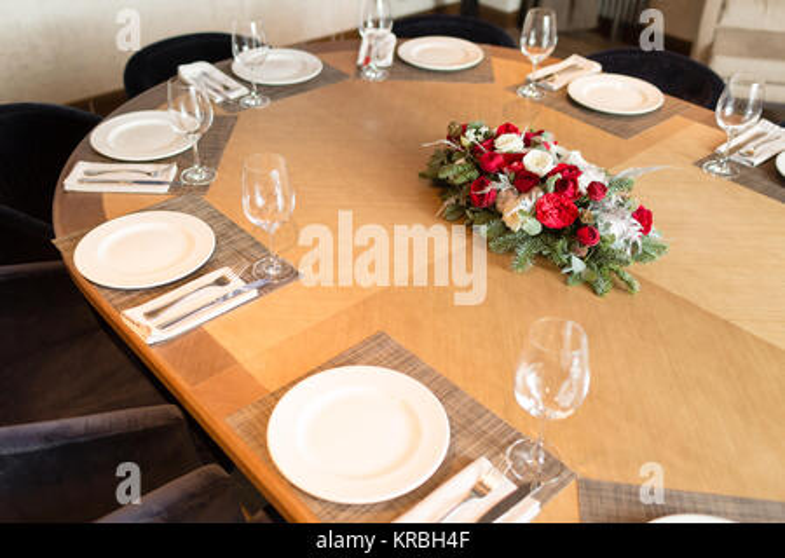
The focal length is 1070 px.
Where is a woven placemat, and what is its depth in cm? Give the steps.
Position in the image: (454, 400)
Opposite edges: (227, 421), (573, 476)
Size in pixels = sqrt((573 - 227)**2 + (476 - 421)**2) = 350 px
Real size ~ 51.1 cm
Distance = focal length * real size / size in pixels = 1070 * 51.1 / 350 = 156.2 cm
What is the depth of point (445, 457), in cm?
151.6
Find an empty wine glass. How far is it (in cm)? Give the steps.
Position in the image: (548, 391)
Opposite edges: (529, 480), (562, 319)
Size in pixels = sqrt((562 - 529)**2 + (480 - 319)**2) = 164 px
Real size ~ 22.0 cm
Distance = focal length * real size / size in pixels = 1070 * 22.0 / 164 = 143.5 cm
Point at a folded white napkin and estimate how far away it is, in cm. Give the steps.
Position in the image: (470, 506)
Opposite edges: (395, 520), (538, 504)
Size in pixels = sqrt((538 - 395)**2 + (520 - 504)**2) = 144 px
Real size ~ 19.4 cm
Distance = focal length * real size / size in pixels = 1070 * 19.4 / 144 = 144.2 cm
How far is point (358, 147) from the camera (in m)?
2.231
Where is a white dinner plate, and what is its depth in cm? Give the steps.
Position in the image: (358, 435)
Opposite edges: (267, 438), (449, 431)
Size in pixels = sqrt((449 - 267)**2 + (438 - 431)**2) = 182 px
Real size ~ 26.0 cm
Distance = focal length * real size / size in pixels = 1070 * 26.0 / 182 = 152.9 cm
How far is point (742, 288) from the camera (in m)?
1.855
